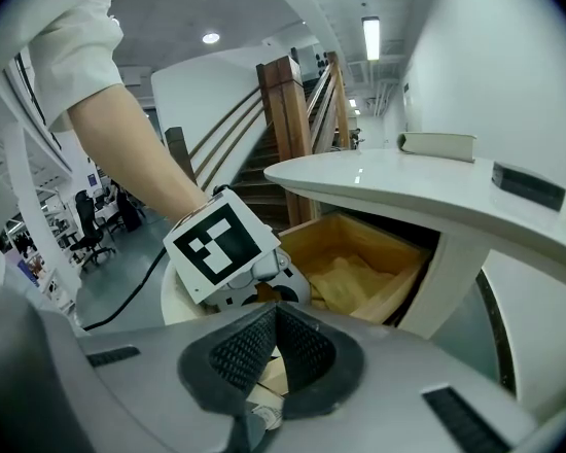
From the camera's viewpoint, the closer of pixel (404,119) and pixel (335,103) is pixel (335,103).
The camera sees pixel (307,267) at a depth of 0.33 m.
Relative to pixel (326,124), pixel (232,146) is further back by 0.54 m.
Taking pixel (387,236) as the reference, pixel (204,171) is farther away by 1.51 m.
